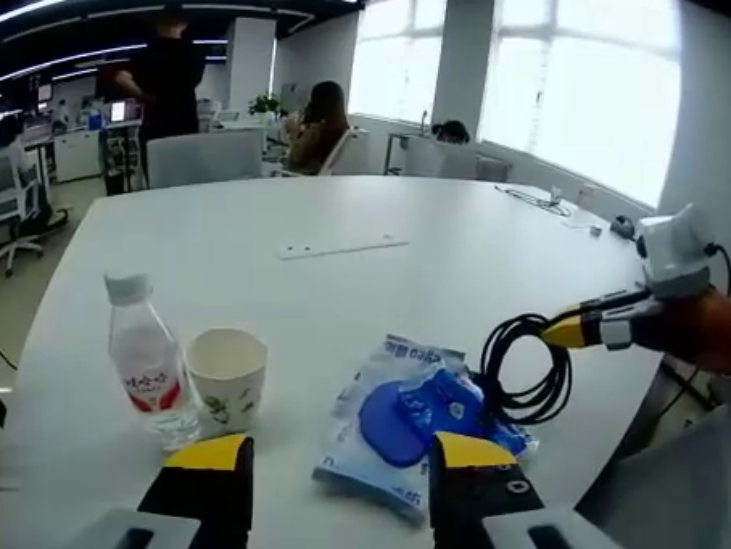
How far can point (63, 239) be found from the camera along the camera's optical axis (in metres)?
2.09

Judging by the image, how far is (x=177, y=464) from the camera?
0.08 m

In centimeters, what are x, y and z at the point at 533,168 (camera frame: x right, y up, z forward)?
(136.9, 86.4, 241.9)

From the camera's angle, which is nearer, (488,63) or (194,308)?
(194,308)

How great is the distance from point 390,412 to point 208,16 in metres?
6.69

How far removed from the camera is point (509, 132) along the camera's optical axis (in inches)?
102.05

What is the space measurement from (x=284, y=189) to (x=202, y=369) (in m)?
0.84

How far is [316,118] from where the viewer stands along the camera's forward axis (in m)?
1.87

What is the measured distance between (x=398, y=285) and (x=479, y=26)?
10.321 feet

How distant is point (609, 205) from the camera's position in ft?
6.38

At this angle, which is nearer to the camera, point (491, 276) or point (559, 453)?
point (559, 453)

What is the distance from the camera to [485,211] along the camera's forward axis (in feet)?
3.69

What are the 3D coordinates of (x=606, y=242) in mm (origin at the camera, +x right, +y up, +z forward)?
(1012, 145, 1159)

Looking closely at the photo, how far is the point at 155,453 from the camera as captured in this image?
0.23 m

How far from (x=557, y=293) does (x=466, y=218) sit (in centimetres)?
42.9

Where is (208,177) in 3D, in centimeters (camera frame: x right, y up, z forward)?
(-55.9, 35.5, 109.7)

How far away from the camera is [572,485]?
10.05 inches

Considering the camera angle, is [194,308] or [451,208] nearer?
[194,308]

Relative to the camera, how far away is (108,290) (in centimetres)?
17.1

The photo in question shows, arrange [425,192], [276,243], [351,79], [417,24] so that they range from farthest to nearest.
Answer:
[351,79]
[417,24]
[425,192]
[276,243]

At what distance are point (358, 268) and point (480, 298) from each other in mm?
225

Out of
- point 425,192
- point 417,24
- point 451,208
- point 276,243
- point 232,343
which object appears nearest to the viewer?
point 232,343

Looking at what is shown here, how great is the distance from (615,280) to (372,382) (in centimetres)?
84.4
